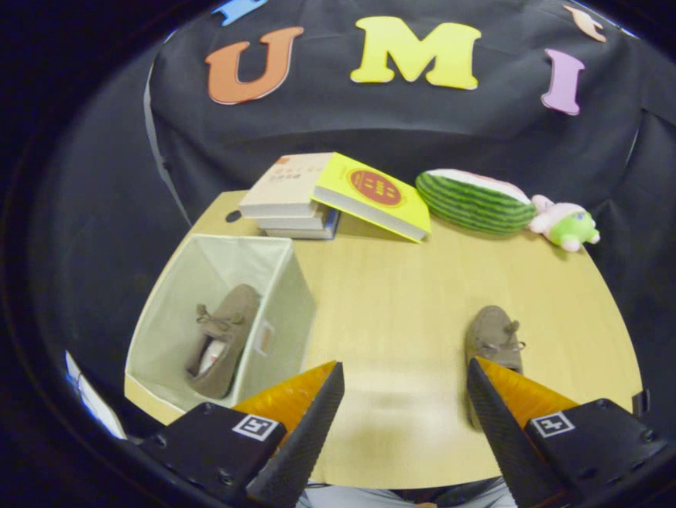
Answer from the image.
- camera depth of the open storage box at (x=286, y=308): 31.4 centimetres
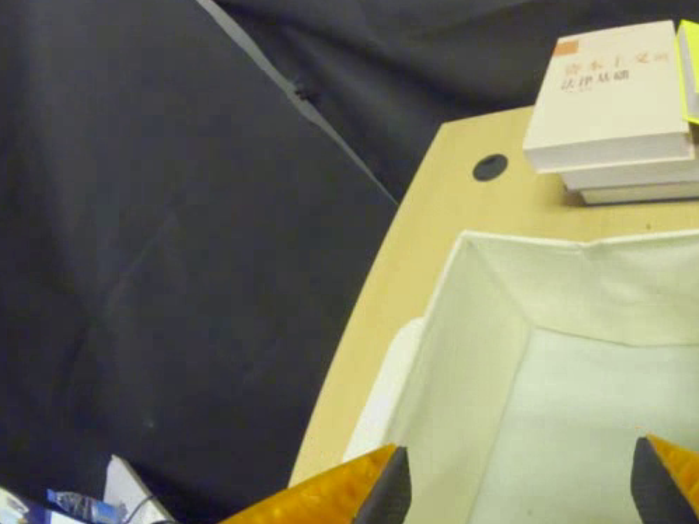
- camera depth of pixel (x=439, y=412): 29.6 centimetres
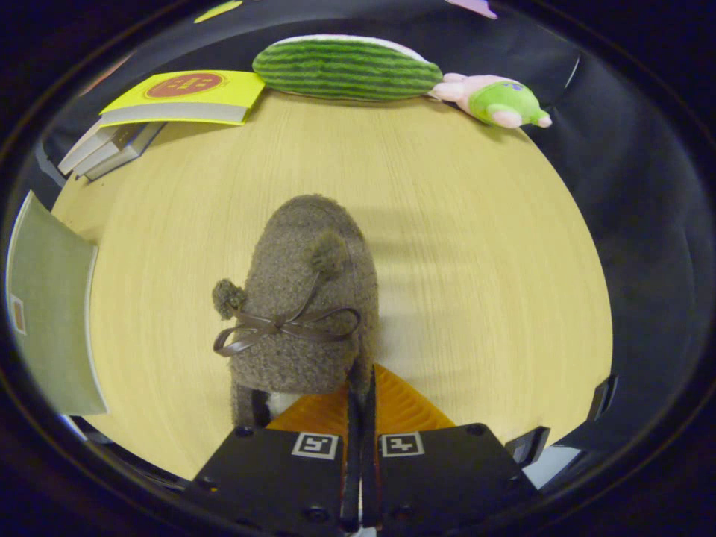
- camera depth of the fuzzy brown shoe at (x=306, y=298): 11.2 centimetres
